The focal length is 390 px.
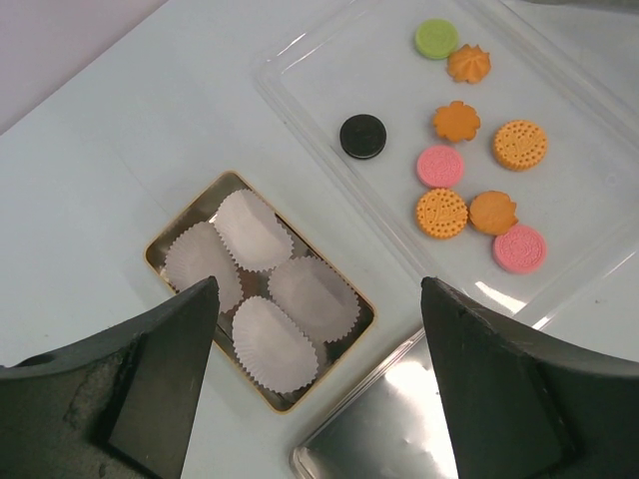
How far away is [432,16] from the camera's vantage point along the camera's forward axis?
0.423 m

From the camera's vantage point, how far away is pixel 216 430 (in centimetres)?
35.0

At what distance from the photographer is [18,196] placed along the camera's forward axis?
0.433 meters

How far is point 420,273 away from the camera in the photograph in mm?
361

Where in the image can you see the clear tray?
(301,62)

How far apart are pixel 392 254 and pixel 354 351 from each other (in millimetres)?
96

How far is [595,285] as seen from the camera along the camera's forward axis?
1.118ft

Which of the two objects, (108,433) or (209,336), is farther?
(209,336)

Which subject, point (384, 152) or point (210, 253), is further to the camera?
point (384, 152)

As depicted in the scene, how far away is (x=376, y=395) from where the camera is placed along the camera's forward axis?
0.341 meters

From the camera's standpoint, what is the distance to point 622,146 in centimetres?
36.5

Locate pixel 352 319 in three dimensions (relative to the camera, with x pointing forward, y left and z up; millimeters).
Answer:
(334, -26, -66)

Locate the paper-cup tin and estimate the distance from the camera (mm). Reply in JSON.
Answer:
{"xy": [158, 246], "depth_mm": 356}

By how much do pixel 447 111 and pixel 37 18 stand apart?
16.72 inches

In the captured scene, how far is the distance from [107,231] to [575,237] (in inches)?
18.17

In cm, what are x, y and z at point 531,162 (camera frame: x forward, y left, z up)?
(36.1, -19.4, 7.5)

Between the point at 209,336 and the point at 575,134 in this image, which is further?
the point at 575,134

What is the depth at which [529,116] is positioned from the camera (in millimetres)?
383

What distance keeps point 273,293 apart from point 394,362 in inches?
4.90
